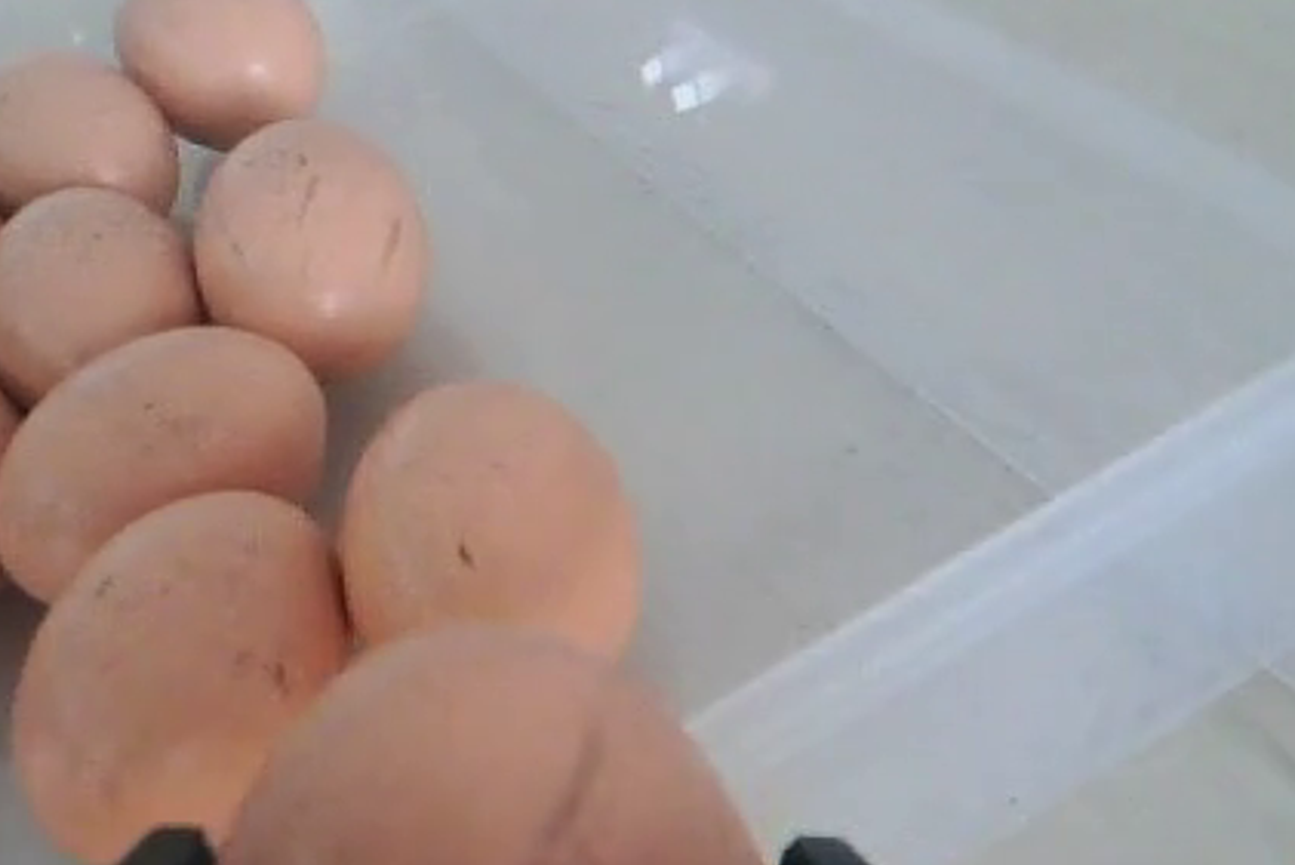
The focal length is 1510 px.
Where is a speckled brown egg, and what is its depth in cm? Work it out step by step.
Pixel: (312, 247)
Endpoints: (207, 187), (423, 298)
Size in the image = √((423 - 207)² + (298 - 187)²) = 243 px
Actual size ≈ 4.4 cm
Distance = focal length · actual size / size in the image = 1510 · 4.4 / 243 = 27.3 cm
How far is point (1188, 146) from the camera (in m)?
0.299
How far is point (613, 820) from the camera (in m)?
0.096
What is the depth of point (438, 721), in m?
0.099
